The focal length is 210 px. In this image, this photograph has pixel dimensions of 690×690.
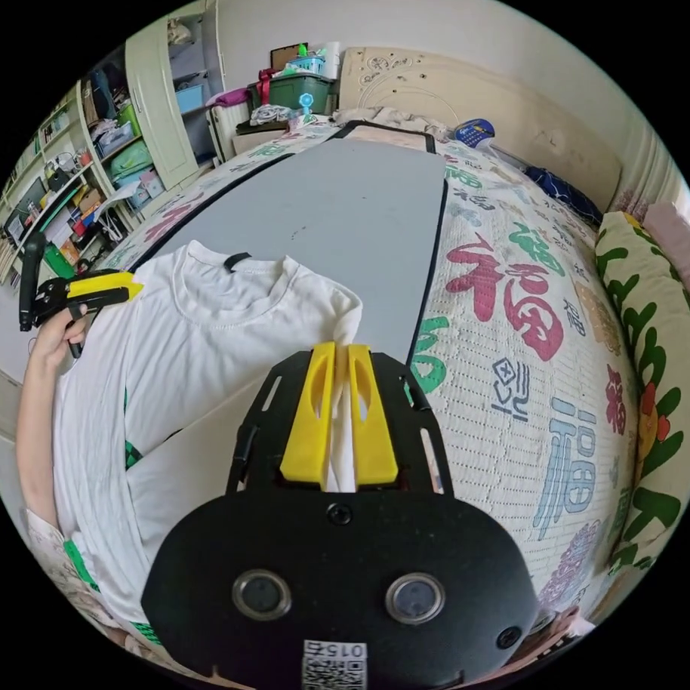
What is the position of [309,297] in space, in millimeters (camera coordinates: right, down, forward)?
(-46, -60, 265)

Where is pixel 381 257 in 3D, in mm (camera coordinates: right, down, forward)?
(60, -144, 328)

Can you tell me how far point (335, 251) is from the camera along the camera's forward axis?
332mm

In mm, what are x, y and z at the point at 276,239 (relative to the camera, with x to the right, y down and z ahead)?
(-124, -192, 349)

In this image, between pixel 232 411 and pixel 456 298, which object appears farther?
pixel 456 298

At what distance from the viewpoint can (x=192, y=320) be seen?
0.860 ft

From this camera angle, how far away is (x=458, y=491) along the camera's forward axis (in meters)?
0.18

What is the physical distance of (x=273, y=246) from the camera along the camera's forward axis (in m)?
0.34

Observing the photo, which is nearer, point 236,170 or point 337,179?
point 337,179

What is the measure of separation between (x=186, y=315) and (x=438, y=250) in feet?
1.45

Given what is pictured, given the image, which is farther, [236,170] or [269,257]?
[236,170]

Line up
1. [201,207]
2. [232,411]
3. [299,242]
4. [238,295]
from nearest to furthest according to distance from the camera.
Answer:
1. [232,411]
2. [238,295]
3. [299,242]
4. [201,207]

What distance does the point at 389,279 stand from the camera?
1.004 ft

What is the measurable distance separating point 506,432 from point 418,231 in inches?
14.66

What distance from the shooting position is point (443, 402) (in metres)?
0.23

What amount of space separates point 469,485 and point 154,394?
41.3 centimetres

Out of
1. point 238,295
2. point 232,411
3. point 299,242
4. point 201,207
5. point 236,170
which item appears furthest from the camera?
point 236,170

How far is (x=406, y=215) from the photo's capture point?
395 millimetres

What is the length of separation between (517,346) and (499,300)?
8.5cm

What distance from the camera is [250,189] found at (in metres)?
0.48

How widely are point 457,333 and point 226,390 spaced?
0.30 m

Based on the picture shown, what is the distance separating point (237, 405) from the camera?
20.9cm

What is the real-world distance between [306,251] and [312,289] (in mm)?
109
